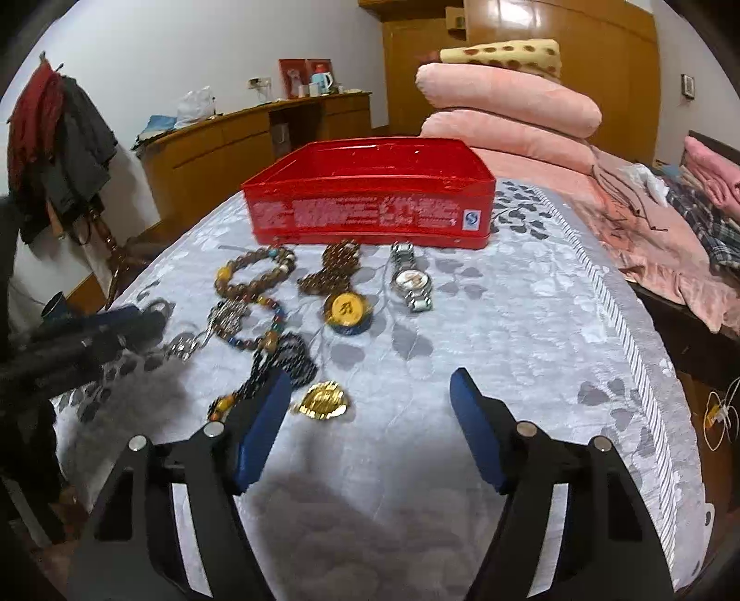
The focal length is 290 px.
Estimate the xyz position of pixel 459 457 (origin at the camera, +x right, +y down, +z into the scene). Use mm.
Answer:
(43, 75, 120)

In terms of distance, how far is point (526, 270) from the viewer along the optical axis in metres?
0.226

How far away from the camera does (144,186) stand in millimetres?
1293

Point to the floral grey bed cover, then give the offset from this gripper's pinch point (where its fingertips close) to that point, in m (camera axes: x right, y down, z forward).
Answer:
[532, 324], offset (0.114, -0.022, 0.051)

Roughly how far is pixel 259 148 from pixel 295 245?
1.717 m

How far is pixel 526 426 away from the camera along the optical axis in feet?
0.235

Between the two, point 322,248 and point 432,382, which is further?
point 322,248

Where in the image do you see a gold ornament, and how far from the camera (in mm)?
(322, 400), 144 mm

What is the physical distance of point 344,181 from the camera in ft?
0.753

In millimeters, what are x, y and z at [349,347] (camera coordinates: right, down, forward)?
(-14, 28, 179)

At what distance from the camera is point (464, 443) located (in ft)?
0.410

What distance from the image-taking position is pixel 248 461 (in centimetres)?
6.5

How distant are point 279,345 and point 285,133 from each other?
2077 mm

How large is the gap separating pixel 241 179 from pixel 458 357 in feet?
5.940

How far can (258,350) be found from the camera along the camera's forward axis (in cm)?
16.7

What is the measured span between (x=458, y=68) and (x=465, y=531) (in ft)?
3.583

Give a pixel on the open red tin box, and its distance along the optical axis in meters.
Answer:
(370, 204), 0.241 meters

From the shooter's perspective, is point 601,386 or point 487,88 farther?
point 487,88

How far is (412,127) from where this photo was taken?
3.384 meters

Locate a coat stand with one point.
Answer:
(56,148)

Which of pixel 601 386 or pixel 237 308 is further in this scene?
pixel 237 308
